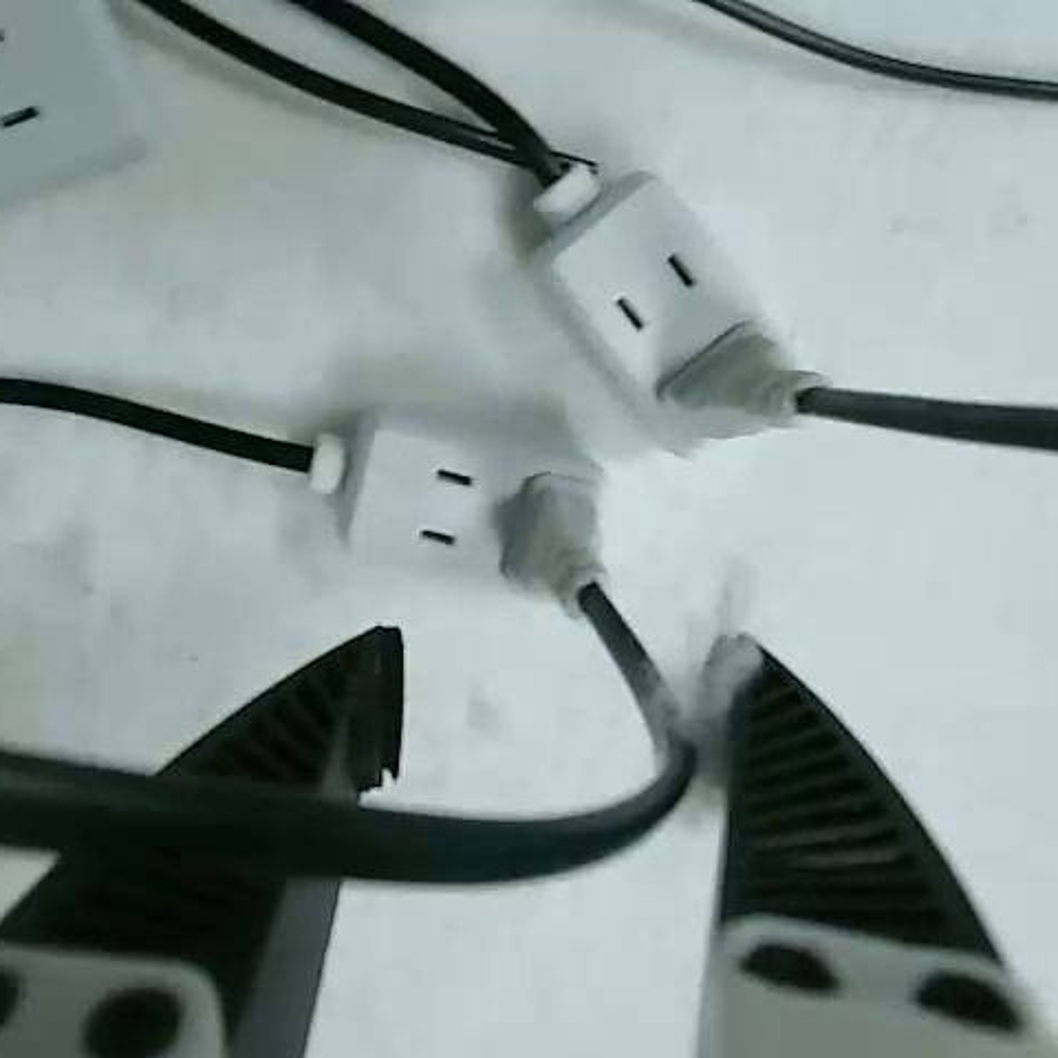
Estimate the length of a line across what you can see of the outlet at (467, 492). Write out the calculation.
Physical size ≈ 2.8 cm
Endpoints: (456, 571), (476, 436)
Size in pixels = √((476 − 456)² + (571 − 436)²) = 136 px
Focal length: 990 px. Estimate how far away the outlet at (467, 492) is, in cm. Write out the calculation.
Depth = focal length × physical size ÷ size in pixels = 990 × 2.8 ÷ 136 = 20.4 cm
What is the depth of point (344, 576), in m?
0.210
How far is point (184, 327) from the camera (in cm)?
19.3
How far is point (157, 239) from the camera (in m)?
0.188
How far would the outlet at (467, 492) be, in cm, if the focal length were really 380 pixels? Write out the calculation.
Depth = focal length × physical size ÷ size in pixels = 380 × 2.8 ÷ 136 = 7.8 cm
